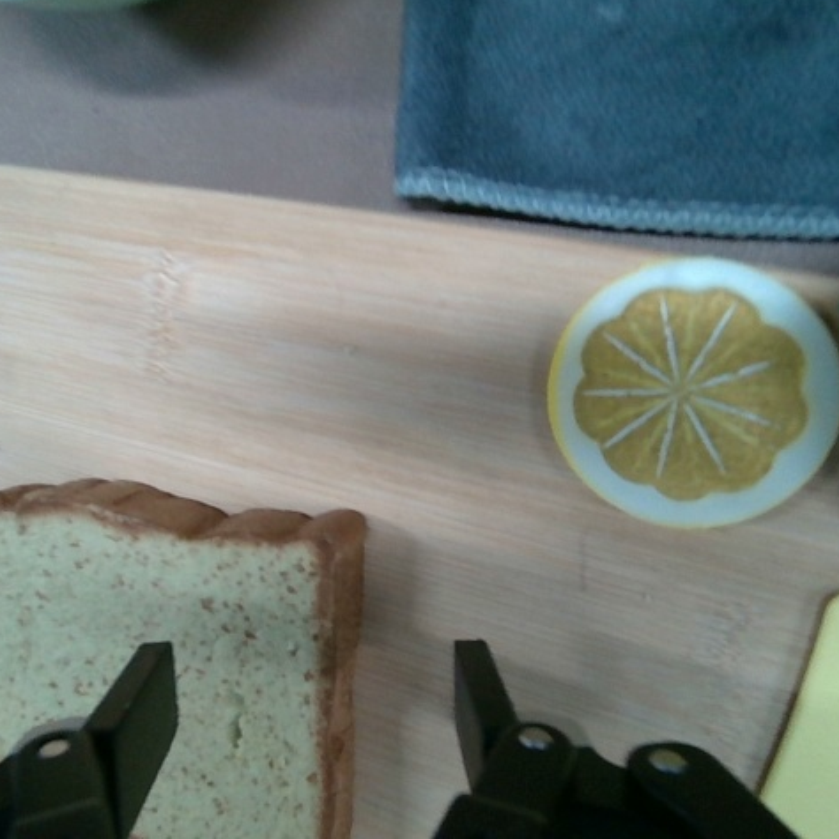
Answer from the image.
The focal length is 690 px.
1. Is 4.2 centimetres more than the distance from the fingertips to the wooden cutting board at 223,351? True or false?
False.
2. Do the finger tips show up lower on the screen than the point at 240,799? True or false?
False.
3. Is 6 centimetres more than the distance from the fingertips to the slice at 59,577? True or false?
False.
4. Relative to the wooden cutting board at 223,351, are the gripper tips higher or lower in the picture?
Lower.
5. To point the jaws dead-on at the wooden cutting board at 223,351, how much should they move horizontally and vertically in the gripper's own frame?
Left by 2.6 centimetres, up by 7.4 centimetres.
